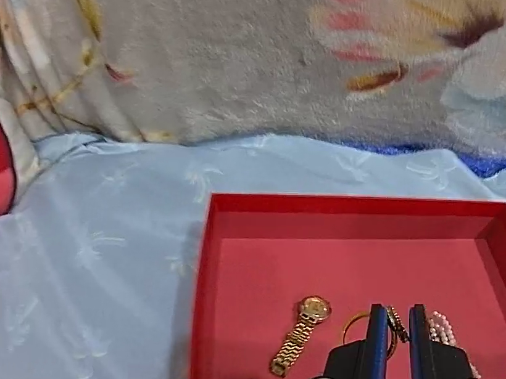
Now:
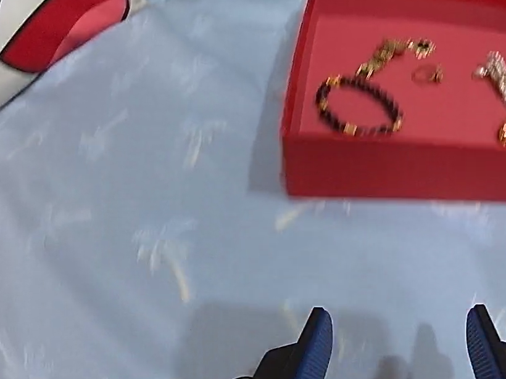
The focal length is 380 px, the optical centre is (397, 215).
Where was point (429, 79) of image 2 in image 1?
hidden
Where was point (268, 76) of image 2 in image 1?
[167, 365]
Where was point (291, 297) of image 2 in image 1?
out of view
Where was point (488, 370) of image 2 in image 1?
on the gripper
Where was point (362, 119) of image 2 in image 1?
out of view
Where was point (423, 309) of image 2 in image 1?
out of view
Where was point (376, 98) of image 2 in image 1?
out of view
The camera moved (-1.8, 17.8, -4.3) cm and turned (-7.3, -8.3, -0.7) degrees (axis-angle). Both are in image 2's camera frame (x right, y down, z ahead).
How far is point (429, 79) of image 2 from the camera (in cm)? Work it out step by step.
Match in image 1: hidden, so can't triangulate
Depth ≈ 29.3 cm
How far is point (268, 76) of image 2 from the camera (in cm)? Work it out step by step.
Match in image 1: (167, 365)
Lens distortion: too large to triangulate
Depth ≈ 27.4 cm
